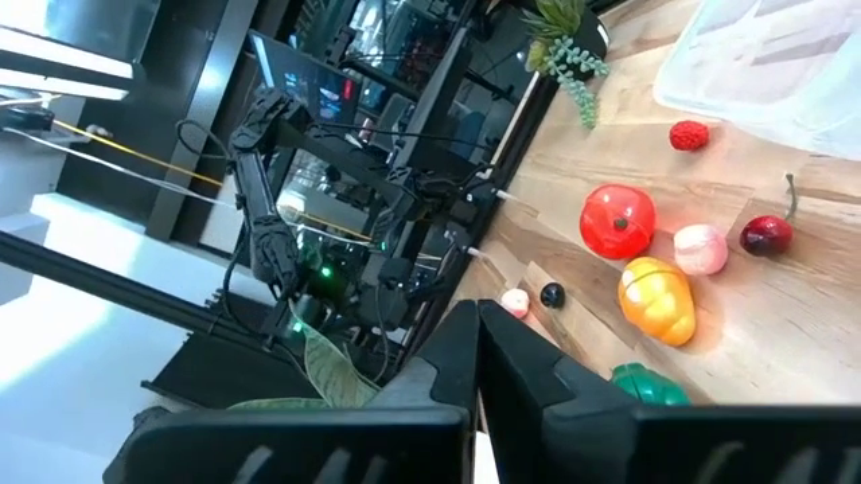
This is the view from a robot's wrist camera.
If the picture were flipped upside down, would the red toy vegetable at (616, 217) be below the dark cherry at (554, 291)?
1) yes 2) no
1)
Sweeping upward from the bottom border of the picture, would the red toy vegetable at (616, 217) be reached before the dark cherry at (554, 291)?
1) yes 2) no
2)
